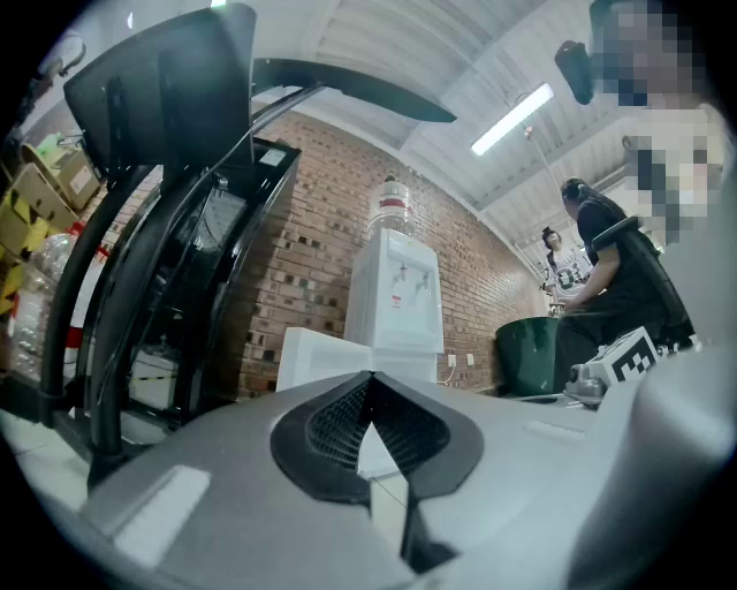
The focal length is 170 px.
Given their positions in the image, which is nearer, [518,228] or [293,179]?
[293,179]

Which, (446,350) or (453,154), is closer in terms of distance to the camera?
(446,350)

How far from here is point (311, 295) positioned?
812 millimetres

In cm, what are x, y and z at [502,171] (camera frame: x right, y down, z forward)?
(205.1, -188.7, 198.8)

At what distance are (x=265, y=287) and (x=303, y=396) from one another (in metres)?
0.78

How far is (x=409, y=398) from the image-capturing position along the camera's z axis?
7.7 cm

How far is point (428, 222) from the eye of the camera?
155.2 cm

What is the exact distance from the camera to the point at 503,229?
9.636 ft

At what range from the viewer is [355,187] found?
1.20m

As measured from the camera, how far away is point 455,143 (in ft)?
5.82

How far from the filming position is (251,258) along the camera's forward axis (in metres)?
0.44

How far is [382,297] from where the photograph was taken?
1.737ft

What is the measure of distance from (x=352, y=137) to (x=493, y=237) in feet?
8.51

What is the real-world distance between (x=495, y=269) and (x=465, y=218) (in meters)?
0.82

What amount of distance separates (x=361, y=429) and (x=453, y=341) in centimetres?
131.9

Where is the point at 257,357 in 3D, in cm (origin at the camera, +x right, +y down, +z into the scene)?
(-46.5, 27.0, 61.3)

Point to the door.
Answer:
(317,361)

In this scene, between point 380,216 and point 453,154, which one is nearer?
point 380,216
